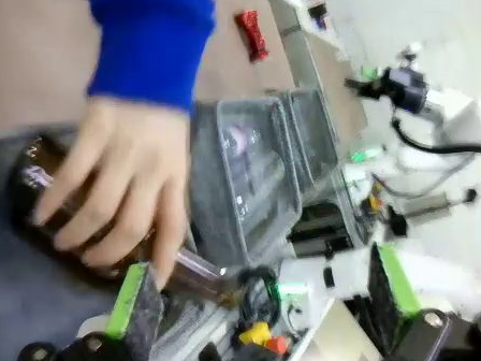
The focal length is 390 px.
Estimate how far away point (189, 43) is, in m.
0.258
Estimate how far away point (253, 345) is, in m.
0.726
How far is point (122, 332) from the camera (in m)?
0.100
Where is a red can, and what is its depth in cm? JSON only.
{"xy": [251, 35], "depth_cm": 87.5}
